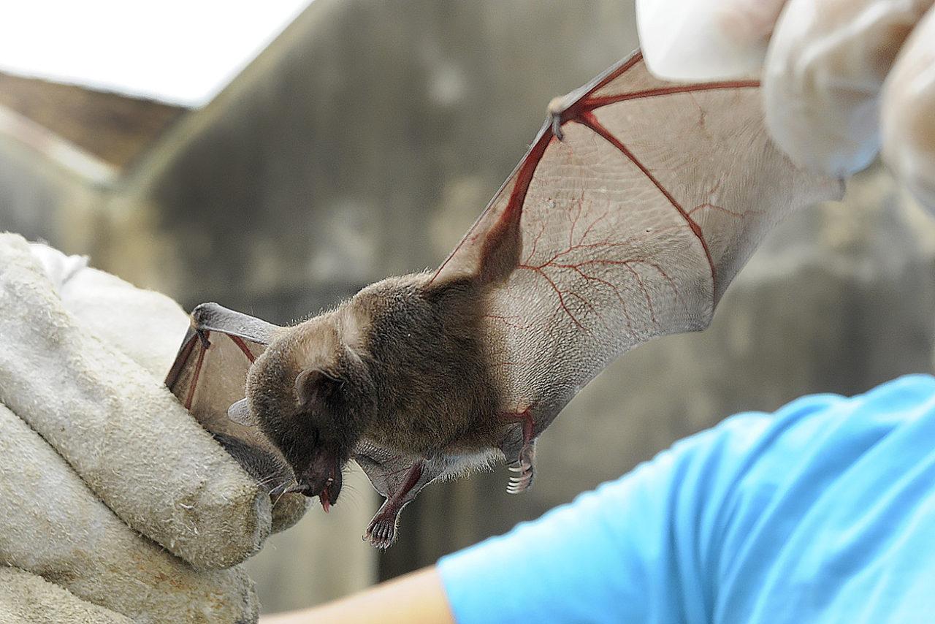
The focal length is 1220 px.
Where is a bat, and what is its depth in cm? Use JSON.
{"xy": [508, 299], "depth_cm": 26.2}
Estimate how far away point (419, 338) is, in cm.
25.8
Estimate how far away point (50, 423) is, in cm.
23.3
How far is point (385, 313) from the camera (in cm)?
26.0
